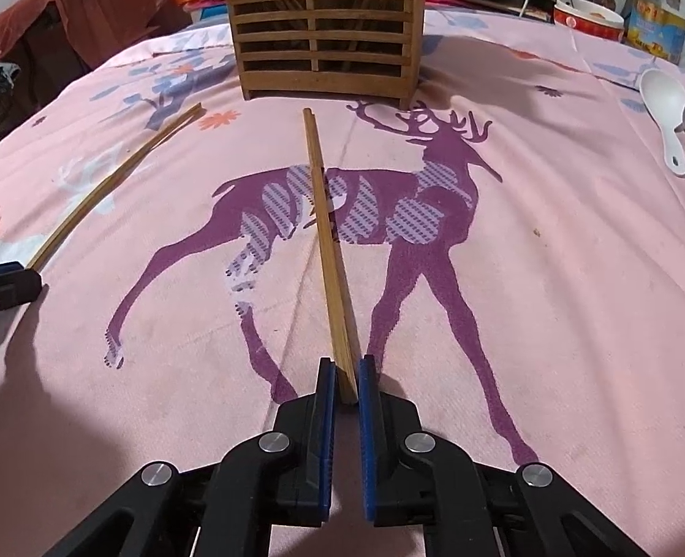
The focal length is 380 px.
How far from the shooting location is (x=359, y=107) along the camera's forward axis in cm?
25.7

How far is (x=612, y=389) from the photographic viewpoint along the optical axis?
111 millimetres

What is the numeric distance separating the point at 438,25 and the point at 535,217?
0.366m

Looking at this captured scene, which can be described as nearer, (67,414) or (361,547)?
(361,547)

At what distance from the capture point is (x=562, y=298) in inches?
5.44

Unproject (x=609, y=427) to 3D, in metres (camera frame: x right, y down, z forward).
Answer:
(0.095, 0.054, 0.103)

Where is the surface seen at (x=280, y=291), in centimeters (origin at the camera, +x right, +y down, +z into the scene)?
(-2.6, 0.5, 15.4)

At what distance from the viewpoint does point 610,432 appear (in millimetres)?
101

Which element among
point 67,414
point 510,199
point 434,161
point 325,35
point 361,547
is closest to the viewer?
point 361,547

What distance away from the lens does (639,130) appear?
23.5 centimetres

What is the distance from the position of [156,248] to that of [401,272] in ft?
0.396

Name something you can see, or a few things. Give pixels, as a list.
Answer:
- white spoon (665,111)

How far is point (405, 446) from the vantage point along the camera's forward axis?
0.079 metres

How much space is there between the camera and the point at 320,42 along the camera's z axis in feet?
0.779

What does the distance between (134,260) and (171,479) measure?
13.5cm

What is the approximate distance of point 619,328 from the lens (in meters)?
0.125

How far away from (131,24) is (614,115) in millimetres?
2016

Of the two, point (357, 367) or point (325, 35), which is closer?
point (357, 367)
